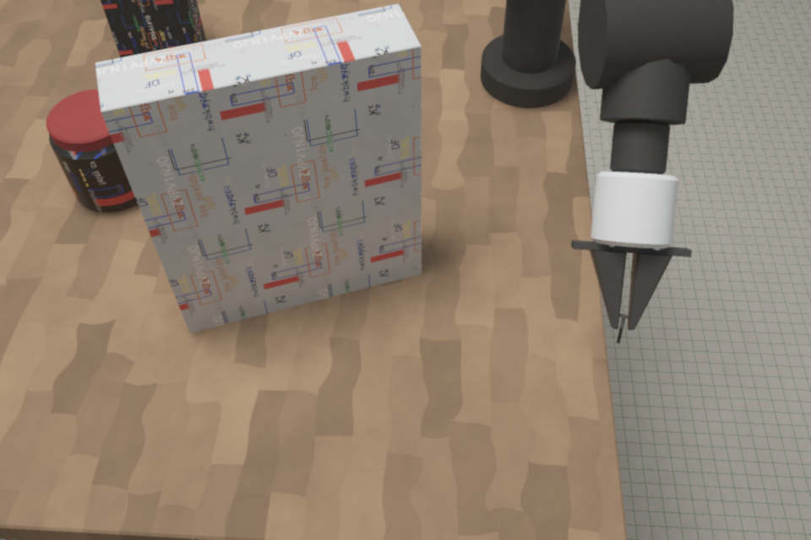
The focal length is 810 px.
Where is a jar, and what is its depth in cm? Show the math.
Position in the image: (89, 153)
Opposite edges: (67, 97), (106, 211)
Size in pixels = √((106 - 67)² + (211 - 97)²) = 120 px
Physical size ≈ 12.0 cm
Depth = focal length × physical size / size in pixels = 810 × 12.0 / 120 = 81.0 cm
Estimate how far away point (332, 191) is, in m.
0.675
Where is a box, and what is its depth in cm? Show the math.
Position in the image: (275, 161)
Opposite edges: (136, 199), (421, 143)
Size in pixels = √((421 - 136)² + (199 - 143)²) = 290 px
Physical size ≈ 22.9 cm
Depth = focal length × physical size / size in pixels = 810 × 22.9 / 290 = 64.0 cm
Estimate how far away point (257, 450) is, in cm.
68.6
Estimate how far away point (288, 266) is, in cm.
73.1
